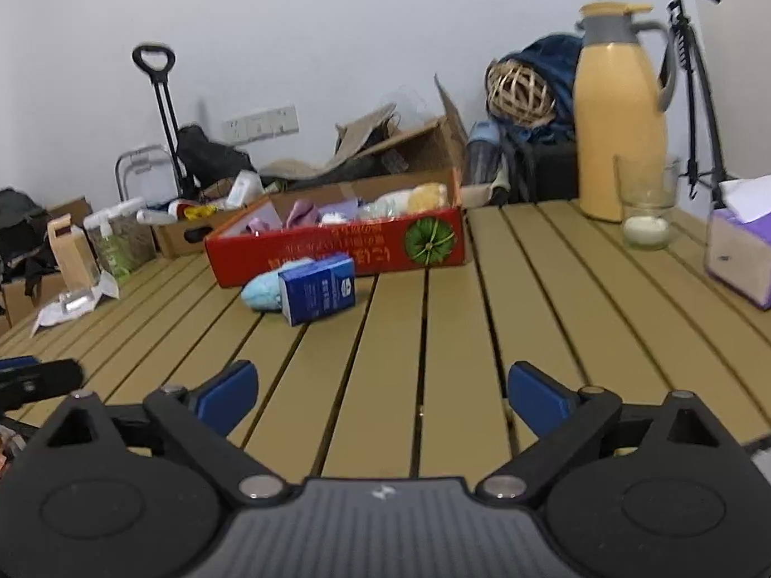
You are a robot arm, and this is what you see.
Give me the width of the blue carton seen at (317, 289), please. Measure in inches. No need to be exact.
3 inches

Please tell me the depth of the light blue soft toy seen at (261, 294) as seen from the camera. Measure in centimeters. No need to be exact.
42 centimeters

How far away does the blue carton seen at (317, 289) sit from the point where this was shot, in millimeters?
396 millimeters

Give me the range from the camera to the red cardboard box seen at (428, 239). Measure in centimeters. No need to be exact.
45 centimeters

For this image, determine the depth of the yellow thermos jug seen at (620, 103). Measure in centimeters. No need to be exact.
44 centimeters

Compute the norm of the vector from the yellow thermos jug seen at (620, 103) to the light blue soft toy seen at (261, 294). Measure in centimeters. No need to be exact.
49 centimeters

